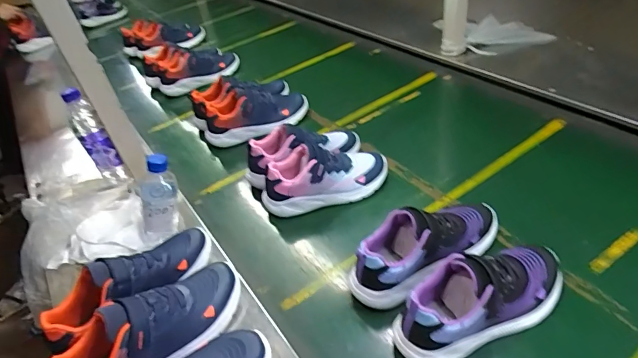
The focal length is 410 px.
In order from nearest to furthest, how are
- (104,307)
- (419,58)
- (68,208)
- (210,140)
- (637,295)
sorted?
(104,307) → (637,295) → (68,208) → (210,140) → (419,58)

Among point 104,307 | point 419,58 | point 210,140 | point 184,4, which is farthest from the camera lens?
point 184,4

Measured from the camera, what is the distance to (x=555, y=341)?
0.525 m

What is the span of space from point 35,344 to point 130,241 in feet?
1.322

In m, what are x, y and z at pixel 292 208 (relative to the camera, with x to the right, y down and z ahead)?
(-0.049, 0.055, 0.756)

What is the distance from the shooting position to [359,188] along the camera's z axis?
76.7 centimetres

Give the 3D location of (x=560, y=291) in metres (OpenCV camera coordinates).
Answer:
(0.333, 0.155, 0.563)

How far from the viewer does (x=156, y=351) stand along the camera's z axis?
51.0cm

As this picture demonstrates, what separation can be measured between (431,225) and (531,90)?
1.733ft

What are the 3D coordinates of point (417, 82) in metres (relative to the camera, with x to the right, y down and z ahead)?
(0.255, -0.252, 1.063)

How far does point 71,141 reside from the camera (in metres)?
1.035

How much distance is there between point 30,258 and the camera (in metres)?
0.757

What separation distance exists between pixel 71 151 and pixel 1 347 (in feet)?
1.525

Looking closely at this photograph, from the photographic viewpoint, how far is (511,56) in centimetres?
105.0

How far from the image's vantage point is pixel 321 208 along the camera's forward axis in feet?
2.526

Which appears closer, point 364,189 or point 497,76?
point 364,189

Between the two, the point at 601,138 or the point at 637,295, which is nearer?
the point at 637,295

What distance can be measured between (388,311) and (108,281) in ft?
1.263

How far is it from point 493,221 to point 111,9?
1808mm

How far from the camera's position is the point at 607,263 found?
1.959 feet

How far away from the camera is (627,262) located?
593mm

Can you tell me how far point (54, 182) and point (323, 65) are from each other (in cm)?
78.0

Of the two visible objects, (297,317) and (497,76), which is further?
(497,76)
